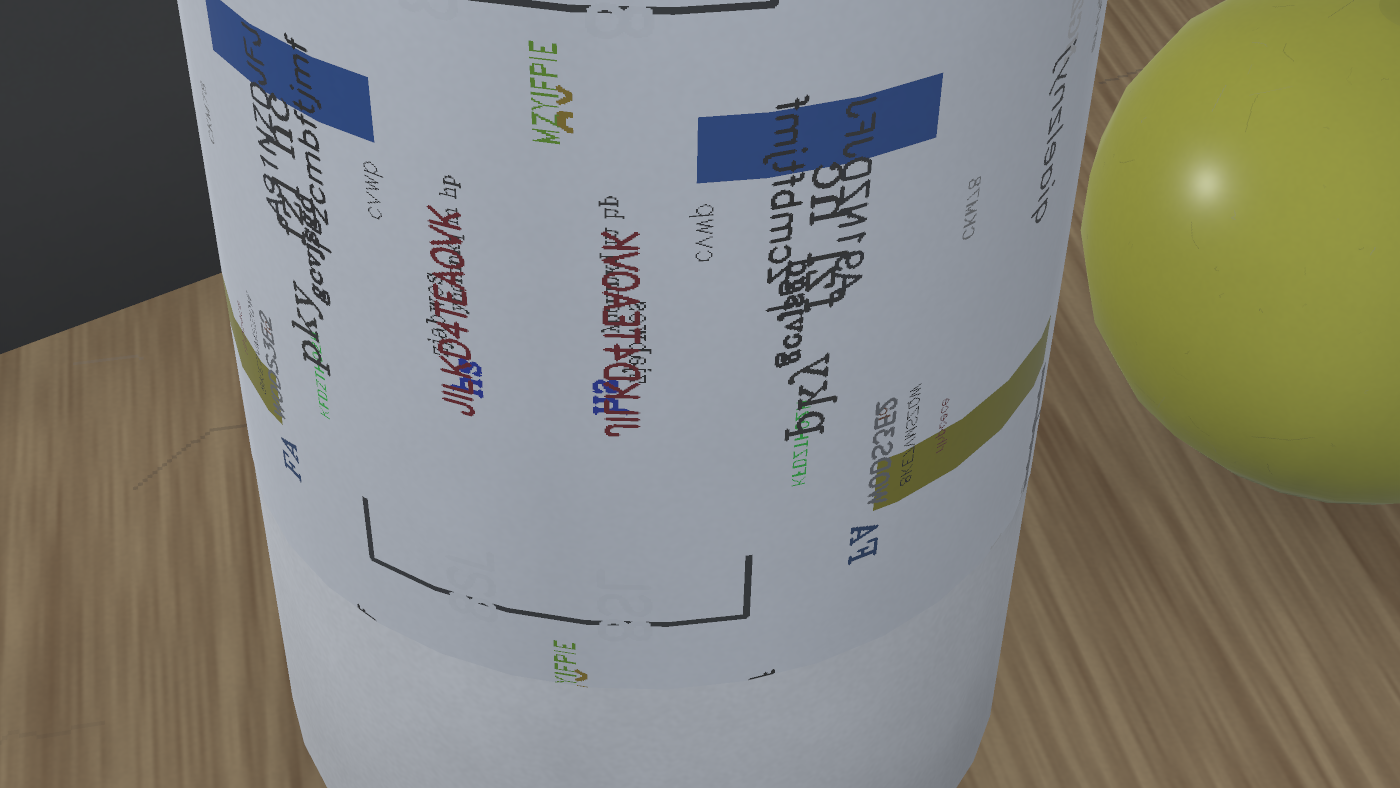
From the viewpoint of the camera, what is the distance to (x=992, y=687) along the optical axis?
0.248 meters

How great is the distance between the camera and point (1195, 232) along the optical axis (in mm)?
251

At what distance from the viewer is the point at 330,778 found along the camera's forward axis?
241mm

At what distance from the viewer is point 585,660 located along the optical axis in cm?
20.1

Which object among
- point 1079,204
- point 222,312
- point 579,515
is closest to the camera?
point 579,515

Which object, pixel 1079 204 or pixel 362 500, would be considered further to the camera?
pixel 1079 204

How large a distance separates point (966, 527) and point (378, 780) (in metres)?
0.071

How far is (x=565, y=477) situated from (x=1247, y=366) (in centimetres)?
10.3

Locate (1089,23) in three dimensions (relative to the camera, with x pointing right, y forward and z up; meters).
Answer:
(0.034, 0.183, 0.033)

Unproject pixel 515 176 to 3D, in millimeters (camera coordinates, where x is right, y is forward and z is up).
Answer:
(-15, 165, 17)

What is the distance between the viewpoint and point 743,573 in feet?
0.638

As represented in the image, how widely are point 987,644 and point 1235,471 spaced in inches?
2.23

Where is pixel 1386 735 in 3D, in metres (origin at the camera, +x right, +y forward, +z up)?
(0.083, 0.252, -0.041)

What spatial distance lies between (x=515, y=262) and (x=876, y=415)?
0.038 m

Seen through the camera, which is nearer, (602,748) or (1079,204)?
(602,748)

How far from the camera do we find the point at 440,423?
186 mm

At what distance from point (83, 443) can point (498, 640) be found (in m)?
0.110

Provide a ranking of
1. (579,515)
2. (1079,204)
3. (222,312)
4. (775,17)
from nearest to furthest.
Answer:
(775,17)
(579,515)
(222,312)
(1079,204)

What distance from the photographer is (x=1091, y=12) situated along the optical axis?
18.2 centimetres

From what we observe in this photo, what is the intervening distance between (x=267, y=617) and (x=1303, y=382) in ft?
0.430

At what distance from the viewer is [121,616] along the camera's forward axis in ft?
0.866

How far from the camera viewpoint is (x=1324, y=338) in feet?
0.802
